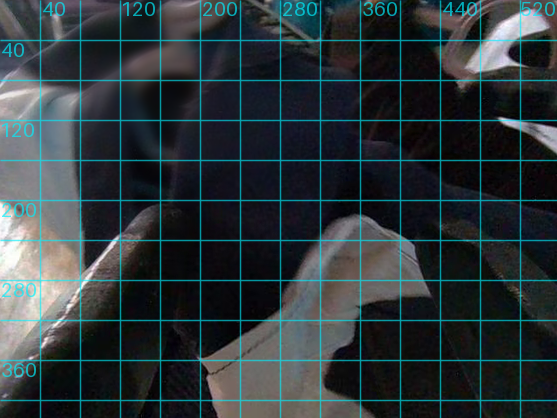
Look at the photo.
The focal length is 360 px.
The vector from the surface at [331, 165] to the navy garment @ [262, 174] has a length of 2.0 cm.
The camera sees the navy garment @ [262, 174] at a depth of 10.1 cm.
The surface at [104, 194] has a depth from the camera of 11.5 cm.
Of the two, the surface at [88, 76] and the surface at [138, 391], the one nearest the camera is the surface at [138, 391].
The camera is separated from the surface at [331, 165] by 10.3 cm.
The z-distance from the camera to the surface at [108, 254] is 7.0 cm.
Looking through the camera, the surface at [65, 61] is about 14.6 cm away.
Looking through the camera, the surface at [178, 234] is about 8.7 cm away.
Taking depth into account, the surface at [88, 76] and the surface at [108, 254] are 10.4 cm apart.
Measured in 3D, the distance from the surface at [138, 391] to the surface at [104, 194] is 6.7 cm.
